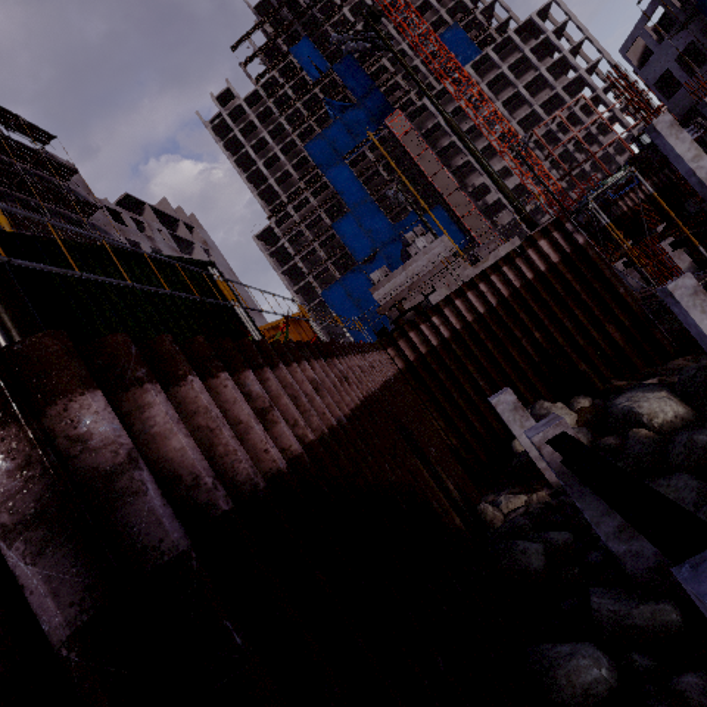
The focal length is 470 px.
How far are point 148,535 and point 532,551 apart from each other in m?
9.01

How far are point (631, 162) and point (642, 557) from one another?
135ft

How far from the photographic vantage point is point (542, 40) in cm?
7379

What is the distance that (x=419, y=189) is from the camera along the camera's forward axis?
7531 cm

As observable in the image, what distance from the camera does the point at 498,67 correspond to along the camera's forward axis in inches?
2928

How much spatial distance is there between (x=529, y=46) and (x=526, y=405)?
82.6 m

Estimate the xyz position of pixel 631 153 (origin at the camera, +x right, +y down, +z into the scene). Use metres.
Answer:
(38.98, -28.35, 68.12)

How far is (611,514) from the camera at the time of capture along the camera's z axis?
7485mm

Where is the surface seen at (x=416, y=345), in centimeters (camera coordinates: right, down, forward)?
(225, -34, 1748)

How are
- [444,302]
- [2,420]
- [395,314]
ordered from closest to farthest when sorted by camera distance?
[2,420], [444,302], [395,314]

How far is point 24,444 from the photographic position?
1.96 metres

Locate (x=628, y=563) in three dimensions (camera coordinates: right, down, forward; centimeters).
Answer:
(409, 313, 747)

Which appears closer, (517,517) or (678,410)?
(517,517)

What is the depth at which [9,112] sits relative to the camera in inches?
1368

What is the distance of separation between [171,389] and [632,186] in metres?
45.5

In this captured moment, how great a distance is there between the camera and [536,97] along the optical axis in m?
77.1

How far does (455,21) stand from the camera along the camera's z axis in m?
76.9

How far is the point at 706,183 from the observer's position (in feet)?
53.2

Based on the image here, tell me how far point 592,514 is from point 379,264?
70.0m

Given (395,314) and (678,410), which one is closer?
(678,410)

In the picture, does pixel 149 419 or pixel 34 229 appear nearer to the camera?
pixel 149 419

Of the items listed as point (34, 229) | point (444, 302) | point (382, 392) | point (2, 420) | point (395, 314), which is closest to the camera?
point (2, 420)

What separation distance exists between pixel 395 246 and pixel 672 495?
68.2m
